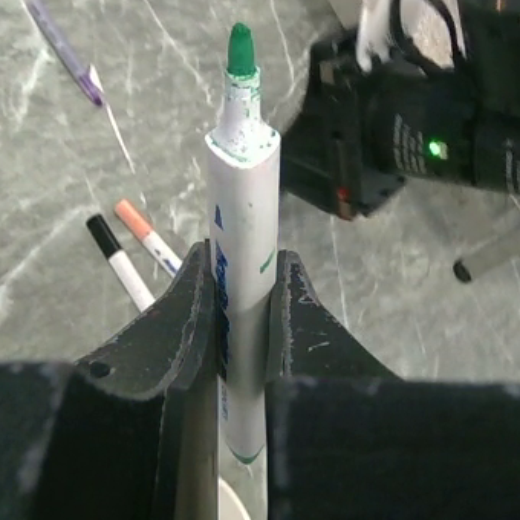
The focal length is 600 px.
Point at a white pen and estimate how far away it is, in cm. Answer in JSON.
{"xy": [242, 144], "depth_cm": 9.5}
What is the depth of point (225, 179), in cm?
9.7
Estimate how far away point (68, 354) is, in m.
0.36
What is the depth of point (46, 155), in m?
0.41
